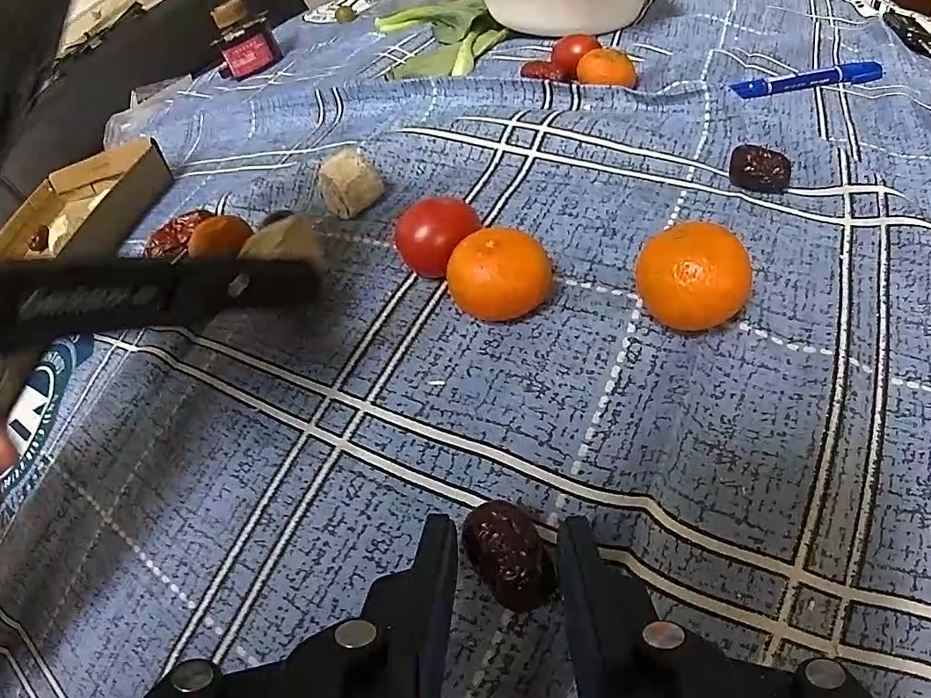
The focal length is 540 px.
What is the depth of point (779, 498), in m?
0.13
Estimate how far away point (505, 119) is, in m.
0.24
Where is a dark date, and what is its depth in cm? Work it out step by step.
Location: (501, 543)
Edges: (478, 574), (541, 538)
Size in the image = sqrt((541 - 478)**2 + (574 - 538)**2) = 73 px
Actual size ~ 1.6 cm
Distance from the camera = focal length * actual size / size in the image = 540 * 1.6 / 73 = 11.8 cm
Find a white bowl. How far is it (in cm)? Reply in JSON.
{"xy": [604, 0], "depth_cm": 27.7}
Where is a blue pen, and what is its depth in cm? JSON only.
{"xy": [853, 71], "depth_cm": 23.7}
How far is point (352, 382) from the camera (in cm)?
17.9
